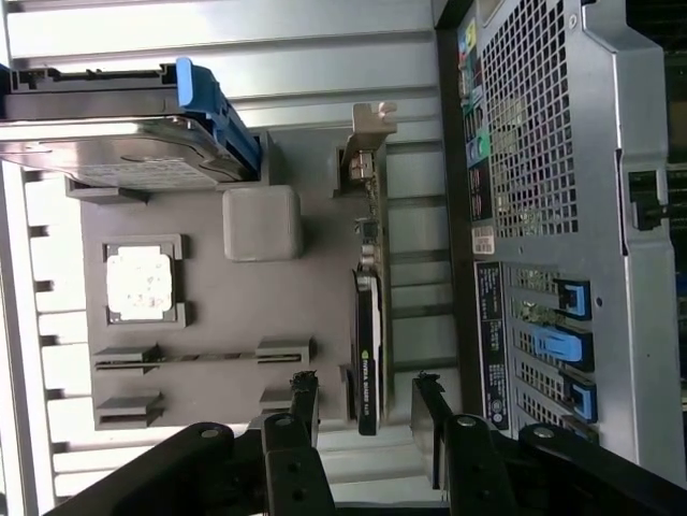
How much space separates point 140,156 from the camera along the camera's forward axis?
18.9 centimetres

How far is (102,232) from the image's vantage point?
0.974ft

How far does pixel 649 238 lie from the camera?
0.140 m

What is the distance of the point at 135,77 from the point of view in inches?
5.89

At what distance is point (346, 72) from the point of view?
303 millimetres

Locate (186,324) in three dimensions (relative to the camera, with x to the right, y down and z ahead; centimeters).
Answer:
(-10.8, 4.2, 29.2)

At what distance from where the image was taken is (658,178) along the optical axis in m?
0.140

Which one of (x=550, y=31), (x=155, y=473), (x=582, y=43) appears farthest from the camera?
(x=550, y=31)

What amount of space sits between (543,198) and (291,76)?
0.199 m

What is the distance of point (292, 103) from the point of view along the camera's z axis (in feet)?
0.997

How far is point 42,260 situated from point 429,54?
1.044ft

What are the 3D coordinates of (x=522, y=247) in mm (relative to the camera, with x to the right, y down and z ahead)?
(93, -8, 218)

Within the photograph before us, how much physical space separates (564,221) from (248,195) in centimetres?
13.0

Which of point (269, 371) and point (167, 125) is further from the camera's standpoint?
point (269, 371)

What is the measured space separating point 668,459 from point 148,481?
0.162 metres

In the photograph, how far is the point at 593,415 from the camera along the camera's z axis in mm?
162

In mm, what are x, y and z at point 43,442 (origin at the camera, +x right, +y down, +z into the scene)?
(-221, 133, 310)

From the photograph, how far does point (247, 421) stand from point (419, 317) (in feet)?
0.476

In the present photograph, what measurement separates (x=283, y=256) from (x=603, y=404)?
0.438ft

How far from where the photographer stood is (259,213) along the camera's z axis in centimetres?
16.1

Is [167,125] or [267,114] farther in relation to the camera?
[267,114]

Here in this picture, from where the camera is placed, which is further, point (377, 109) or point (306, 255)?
point (306, 255)

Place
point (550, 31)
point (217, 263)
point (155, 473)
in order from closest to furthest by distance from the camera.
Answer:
point (155, 473) → point (550, 31) → point (217, 263)
